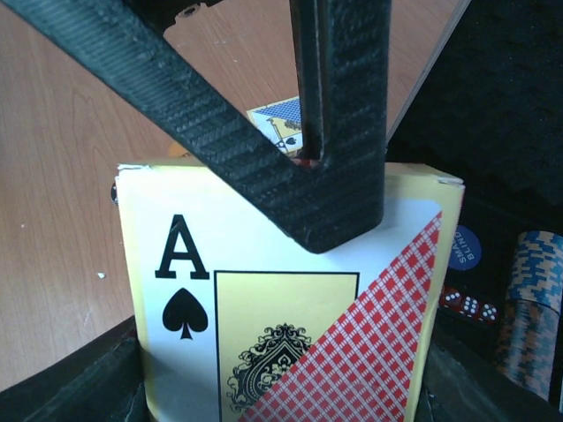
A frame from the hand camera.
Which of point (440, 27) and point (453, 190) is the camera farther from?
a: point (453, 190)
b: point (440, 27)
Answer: b: point (440, 27)
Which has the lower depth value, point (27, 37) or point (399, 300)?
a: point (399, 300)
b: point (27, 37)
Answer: a: point (399, 300)
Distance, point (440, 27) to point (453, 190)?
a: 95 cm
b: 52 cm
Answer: b: 52 cm
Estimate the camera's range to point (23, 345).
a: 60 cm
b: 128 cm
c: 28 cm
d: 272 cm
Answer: c: 28 cm
